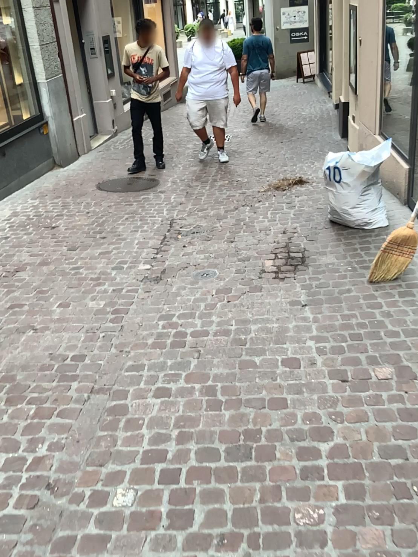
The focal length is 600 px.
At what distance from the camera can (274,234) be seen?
4721 millimetres

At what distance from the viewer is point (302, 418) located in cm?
254

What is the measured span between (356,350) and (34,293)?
7.17ft

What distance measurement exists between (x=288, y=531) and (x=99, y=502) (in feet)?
2.24

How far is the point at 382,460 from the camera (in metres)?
2.26

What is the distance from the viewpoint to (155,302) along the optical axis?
12.4 feet

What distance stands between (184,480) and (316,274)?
2014 mm

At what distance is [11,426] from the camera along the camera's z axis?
267 cm

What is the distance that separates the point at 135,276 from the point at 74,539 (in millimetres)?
2312

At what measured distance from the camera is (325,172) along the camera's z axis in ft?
15.1

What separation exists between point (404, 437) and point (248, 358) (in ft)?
2.96

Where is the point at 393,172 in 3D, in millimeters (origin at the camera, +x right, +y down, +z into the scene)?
(1408, -812, 4543)

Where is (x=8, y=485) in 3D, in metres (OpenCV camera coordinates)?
(-0.75, 0.78, 2.33)

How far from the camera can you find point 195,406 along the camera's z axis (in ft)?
8.85

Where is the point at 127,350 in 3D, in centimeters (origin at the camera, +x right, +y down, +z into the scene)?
(-43, 38, 324)

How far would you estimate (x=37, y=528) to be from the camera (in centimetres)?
212

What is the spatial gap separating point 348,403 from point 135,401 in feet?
3.11

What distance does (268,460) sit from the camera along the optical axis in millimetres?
2318
